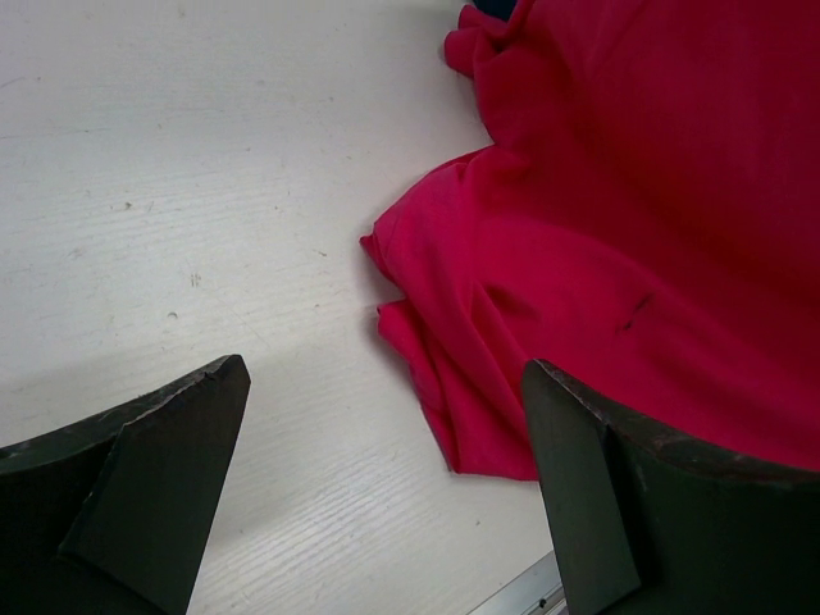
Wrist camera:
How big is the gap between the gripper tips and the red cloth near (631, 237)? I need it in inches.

9.0 in

